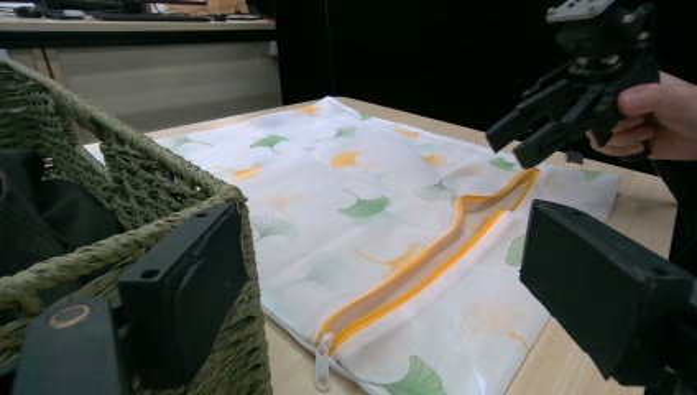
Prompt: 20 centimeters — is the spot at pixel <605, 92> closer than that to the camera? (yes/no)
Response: No.

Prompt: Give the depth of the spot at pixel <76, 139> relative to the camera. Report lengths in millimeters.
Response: Looks like 265 millimeters.

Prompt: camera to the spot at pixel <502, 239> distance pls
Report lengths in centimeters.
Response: Close to 30.6 centimeters.

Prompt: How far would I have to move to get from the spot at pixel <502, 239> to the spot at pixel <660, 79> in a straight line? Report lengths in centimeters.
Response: Best guess: 17.8 centimeters.

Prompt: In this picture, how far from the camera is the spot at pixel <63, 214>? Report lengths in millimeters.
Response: Estimated at 252 millimeters.

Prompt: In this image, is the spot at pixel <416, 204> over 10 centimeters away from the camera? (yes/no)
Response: Yes.

